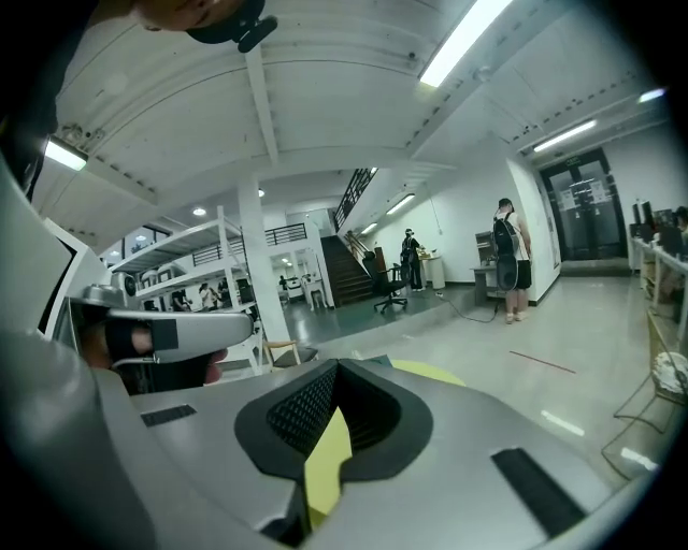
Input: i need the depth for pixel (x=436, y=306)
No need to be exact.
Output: The distance from the camera to pixel (x=436, y=306) is 2.2 m.
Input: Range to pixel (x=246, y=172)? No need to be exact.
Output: As far as I can tell, pixel (x=246, y=172) is 1.6 m from the camera.
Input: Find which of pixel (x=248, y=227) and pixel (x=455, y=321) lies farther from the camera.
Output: Of pixel (x=248, y=227) and pixel (x=455, y=321), the one sitting further away is pixel (x=455, y=321).
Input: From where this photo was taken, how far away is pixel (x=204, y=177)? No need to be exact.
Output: Pixel (x=204, y=177) appears at a camera distance of 1.5 m.
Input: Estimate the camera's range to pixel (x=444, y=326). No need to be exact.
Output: From where the picture was taken, pixel (x=444, y=326) is about 2.0 m away.
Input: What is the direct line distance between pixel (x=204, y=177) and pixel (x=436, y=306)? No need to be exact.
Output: The distance separating pixel (x=204, y=177) and pixel (x=436, y=306) is roughly 3.6 m.
